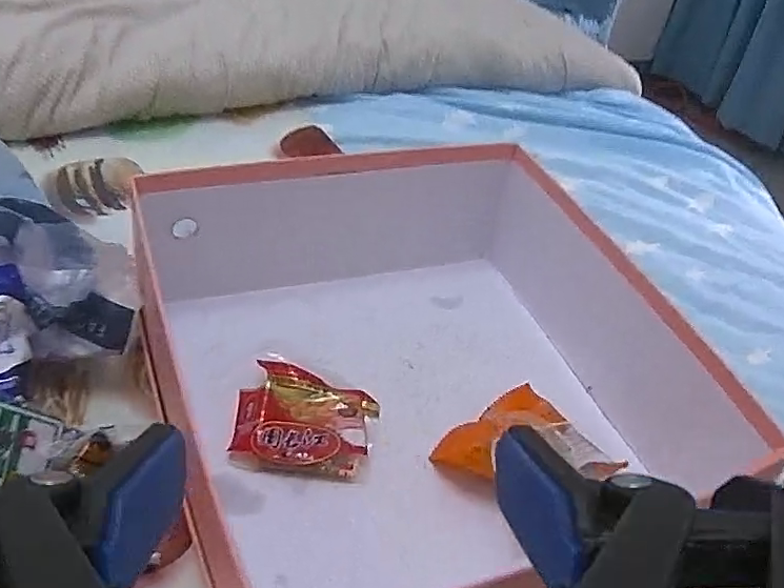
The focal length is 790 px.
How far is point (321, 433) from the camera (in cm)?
48.6
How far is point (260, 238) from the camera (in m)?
0.577
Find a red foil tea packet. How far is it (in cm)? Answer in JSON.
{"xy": [294, 422], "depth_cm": 48.8}
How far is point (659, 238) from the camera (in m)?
0.745
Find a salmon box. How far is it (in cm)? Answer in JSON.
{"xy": [428, 279], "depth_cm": 64.4}
